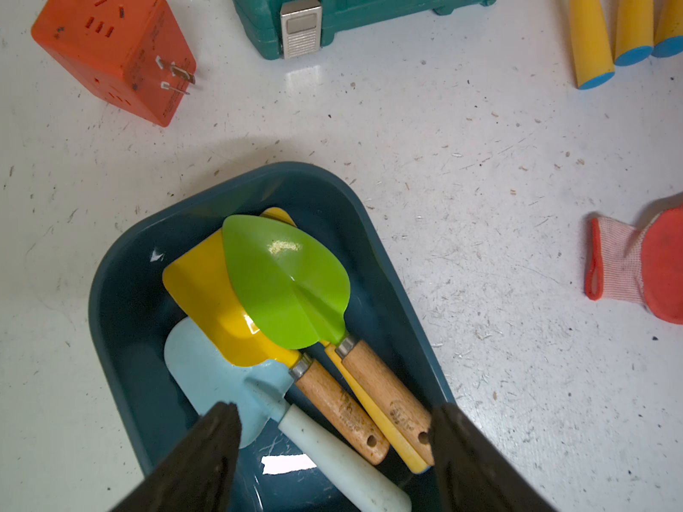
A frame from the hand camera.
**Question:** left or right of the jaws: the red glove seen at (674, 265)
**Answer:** Right

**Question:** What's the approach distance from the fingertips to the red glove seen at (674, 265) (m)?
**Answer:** Approximately 0.16 m

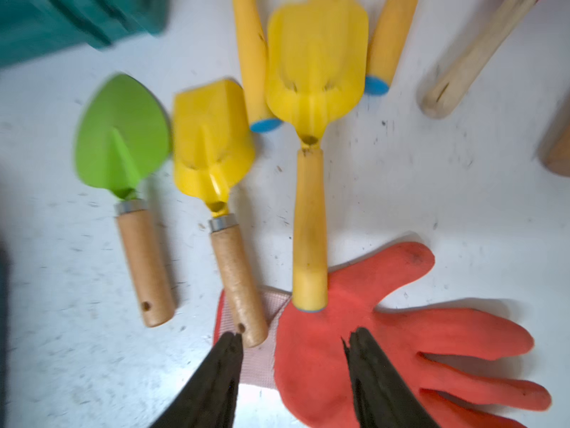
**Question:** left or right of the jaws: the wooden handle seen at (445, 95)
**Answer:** Right

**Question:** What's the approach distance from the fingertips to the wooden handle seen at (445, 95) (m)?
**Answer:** Approximately 0.12 m

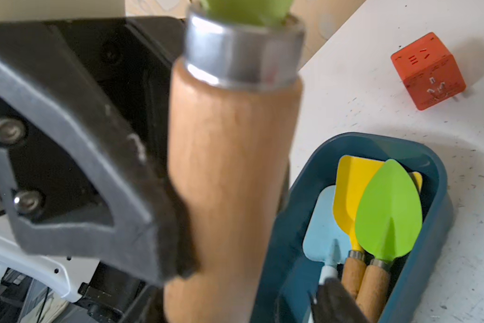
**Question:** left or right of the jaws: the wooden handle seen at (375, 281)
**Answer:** Right

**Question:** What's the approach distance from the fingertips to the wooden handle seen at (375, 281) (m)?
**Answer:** Approximately 0.14 m

